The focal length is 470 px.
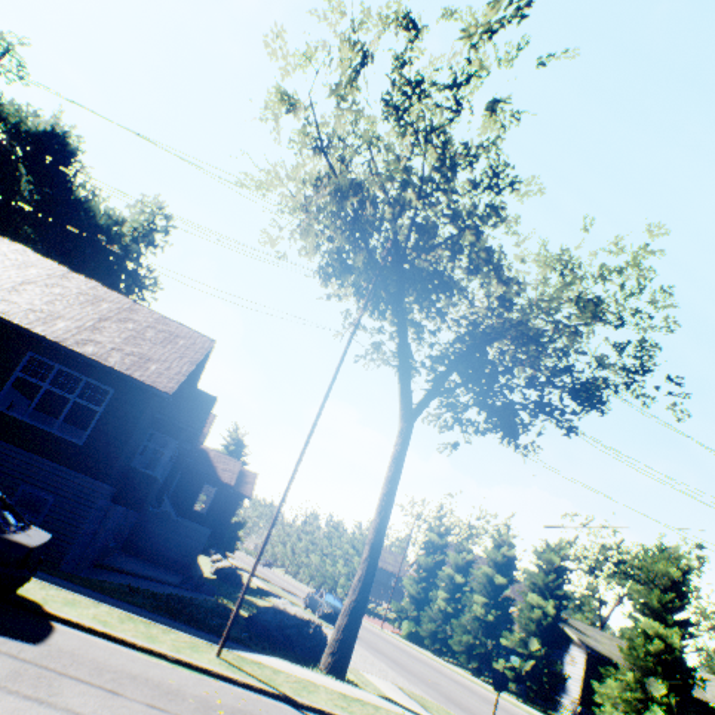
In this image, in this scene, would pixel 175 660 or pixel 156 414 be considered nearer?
pixel 175 660

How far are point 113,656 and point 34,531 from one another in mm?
2699

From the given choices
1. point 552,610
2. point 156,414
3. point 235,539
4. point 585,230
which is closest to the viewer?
point 156,414

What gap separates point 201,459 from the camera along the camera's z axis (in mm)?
35220

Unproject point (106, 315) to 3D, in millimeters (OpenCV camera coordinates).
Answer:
(-10159, -1615, 18814)

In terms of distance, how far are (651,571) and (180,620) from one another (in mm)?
25089

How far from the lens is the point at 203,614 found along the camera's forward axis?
14227 mm

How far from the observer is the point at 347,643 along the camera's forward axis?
525 inches

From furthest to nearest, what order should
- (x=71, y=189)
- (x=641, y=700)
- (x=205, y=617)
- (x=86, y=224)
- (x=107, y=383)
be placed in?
1. (x=86, y=224)
2. (x=71, y=189)
3. (x=641, y=700)
4. (x=107, y=383)
5. (x=205, y=617)

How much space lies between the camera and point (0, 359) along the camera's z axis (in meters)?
14.6

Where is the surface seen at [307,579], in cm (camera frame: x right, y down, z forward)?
(-826, 3639, 7411)

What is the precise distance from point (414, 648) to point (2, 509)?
35.7 m

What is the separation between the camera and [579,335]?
2043 centimetres

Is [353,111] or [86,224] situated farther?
[86,224]

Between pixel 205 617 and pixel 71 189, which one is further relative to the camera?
pixel 71 189

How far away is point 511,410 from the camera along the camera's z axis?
1609cm

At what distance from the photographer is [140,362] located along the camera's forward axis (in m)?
16.7

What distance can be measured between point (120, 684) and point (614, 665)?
36.7 meters

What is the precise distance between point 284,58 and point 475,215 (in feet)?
31.4

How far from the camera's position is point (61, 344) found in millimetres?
15157

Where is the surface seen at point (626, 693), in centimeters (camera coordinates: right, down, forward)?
(1332, 1678, 2287)

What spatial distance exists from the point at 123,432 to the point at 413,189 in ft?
44.6

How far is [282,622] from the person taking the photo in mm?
14775
